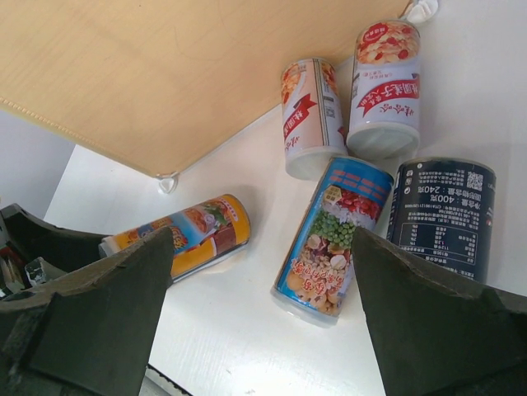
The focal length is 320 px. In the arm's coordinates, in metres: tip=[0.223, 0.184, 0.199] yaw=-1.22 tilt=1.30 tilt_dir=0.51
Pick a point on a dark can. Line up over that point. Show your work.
Dark can: pixel (445, 214)
Spot straight below the gripper: (367, 277)
Error right in the image ≈ 0.075 m
Error up in the image ≈ 0.031 m
Image right, in the arm's axes = (cos(yaw), sin(yaw)) = (cos(-1.22), sin(-1.22)) = (0.344, -0.939)
Image up, in the arm's axes = (-sin(yaw), cos(yaw)) = (0.939, 0.344)
Move = error right × image right + error up × image up = 0.075 × (0.344, -0.939) + 0.031 × (0.939, 0.344) = (0.055, -0.060) m
New position = tip + move = (0.223, 0.184) + (0.055, -0.060) = (0.278, 0.124) m
Distance to move = √(0.055² + (-0.060)²) = 0.081 m
Lined up before the move (within 0.02 m)? 0.081 ≥ 0.02, so no
